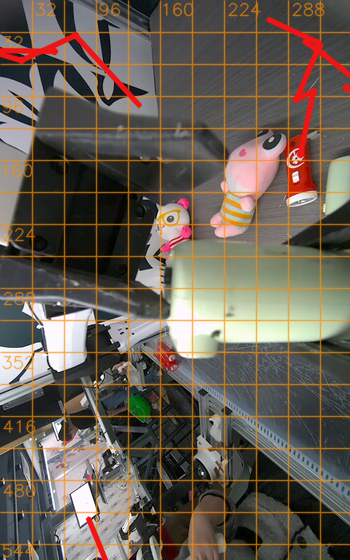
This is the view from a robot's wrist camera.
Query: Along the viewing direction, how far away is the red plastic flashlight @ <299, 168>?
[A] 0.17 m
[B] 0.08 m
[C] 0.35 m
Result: C
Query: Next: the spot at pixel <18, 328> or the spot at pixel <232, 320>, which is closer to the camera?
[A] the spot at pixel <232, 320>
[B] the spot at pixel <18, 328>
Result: A
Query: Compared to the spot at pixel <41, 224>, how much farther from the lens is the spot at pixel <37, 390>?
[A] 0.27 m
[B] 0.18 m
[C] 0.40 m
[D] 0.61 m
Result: D
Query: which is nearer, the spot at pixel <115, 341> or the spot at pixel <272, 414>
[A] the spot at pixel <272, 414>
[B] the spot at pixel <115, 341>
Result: B
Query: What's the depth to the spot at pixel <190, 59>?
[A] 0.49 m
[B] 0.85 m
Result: A
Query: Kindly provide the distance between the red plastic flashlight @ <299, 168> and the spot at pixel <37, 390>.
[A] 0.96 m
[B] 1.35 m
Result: A
